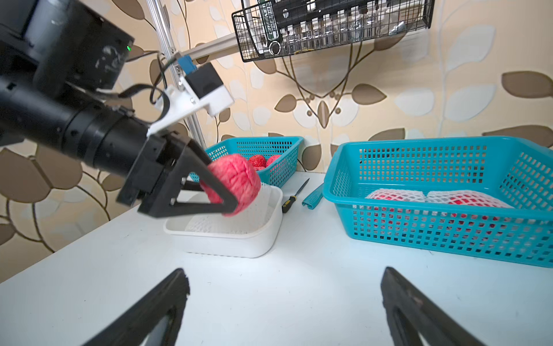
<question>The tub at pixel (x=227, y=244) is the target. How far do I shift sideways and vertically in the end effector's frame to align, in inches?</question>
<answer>Shift 4.0 inches left and 7.5 inches down.</answer>
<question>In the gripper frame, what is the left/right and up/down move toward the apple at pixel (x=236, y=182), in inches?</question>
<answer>Move 2.3 inches left and 1.5 inches down.</answer>
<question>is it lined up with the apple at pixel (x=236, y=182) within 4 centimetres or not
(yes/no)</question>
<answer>no</answer>
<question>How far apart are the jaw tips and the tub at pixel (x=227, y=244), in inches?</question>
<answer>It measures 11.7 inches.</answer>
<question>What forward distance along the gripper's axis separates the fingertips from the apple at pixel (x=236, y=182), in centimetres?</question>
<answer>Approximately 15.5 centimetres.</answer>
